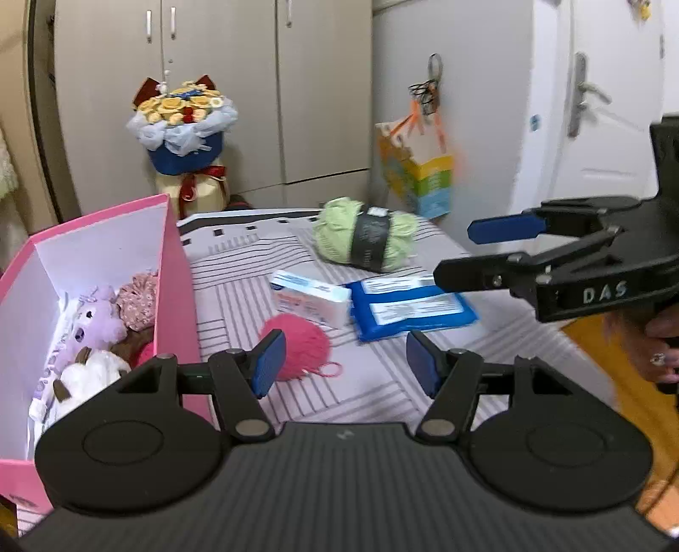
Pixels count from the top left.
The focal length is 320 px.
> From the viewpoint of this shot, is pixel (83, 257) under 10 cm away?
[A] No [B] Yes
A
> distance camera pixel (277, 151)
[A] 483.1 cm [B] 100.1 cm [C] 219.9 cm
B
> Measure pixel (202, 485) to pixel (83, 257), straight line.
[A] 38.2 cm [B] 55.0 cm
A
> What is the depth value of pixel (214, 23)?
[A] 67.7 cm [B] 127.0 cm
A
